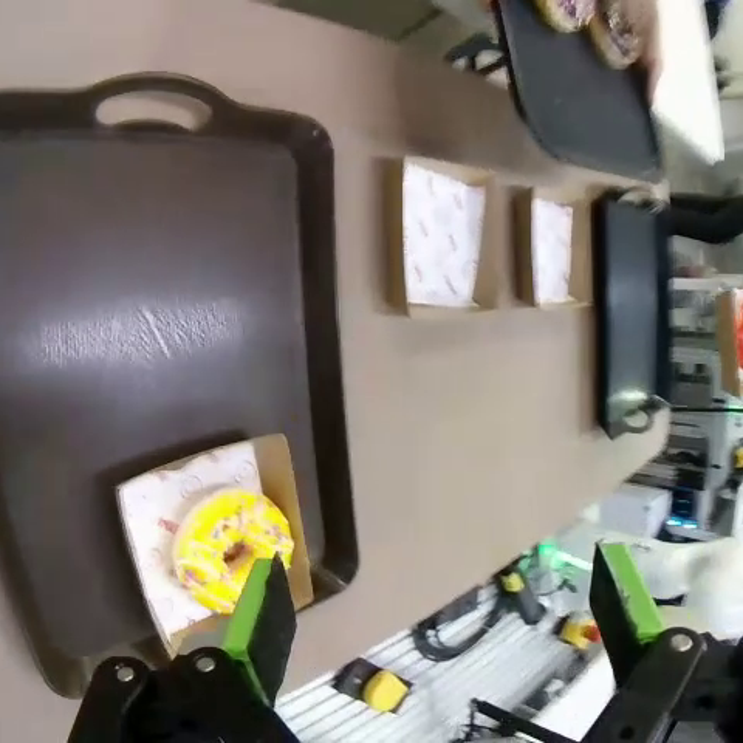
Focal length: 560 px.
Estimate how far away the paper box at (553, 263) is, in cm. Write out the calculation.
True span ≈ 15.9 cm
Opposite edges: (553, 189), (553, 307)
Span in pixels = 307 - 189 = 118 px
Distance = focal length × true span / span in pixels = 560 × 15.9 / 118 = 75.5 cm
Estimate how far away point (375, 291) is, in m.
0.50
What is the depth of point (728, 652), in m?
0.09
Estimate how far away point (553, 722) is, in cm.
108.3
